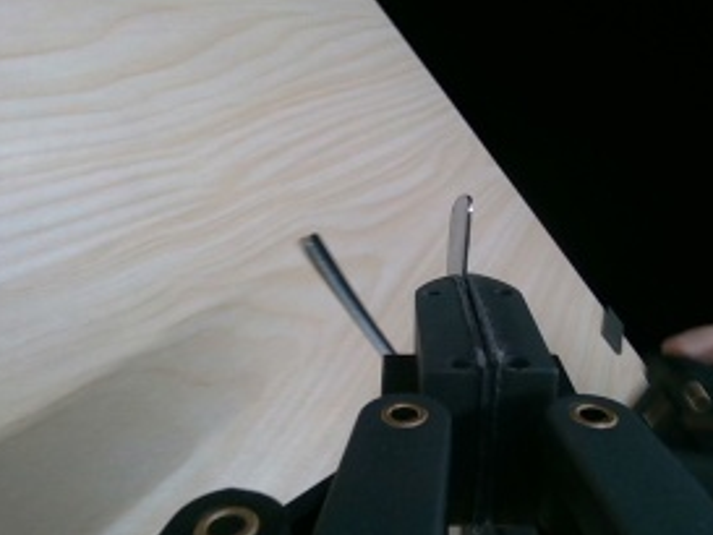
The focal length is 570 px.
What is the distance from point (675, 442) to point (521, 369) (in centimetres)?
7.9

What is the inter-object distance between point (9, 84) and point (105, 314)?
0.247 feet

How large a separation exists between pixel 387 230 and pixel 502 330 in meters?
0.185

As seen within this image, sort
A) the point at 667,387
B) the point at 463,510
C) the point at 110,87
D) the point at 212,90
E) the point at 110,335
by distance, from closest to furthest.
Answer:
1. the point at 463,510
2. the point at 667,387
3. the point at 110,335
4. the point at 110,87
5. the point at 212,90

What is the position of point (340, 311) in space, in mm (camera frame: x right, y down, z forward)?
(-5, 17, 219)

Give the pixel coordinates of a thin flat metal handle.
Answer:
(458,233)

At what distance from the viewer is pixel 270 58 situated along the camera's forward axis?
11.15 inches

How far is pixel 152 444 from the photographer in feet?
0.477

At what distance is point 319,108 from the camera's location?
29.1cm

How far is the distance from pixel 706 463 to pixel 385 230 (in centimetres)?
17.4

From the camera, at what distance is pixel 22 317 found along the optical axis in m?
0.141

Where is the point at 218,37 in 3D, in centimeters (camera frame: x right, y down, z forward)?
(-6.1, -10.2, 26.1)

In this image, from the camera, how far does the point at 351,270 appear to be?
23.8cm

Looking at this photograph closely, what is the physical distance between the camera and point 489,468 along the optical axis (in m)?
0.082

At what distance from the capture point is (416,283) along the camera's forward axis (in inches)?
10.46

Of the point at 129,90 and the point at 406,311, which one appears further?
the point at 406,311

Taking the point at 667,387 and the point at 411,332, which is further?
the point at 411,332

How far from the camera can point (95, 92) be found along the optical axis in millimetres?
195
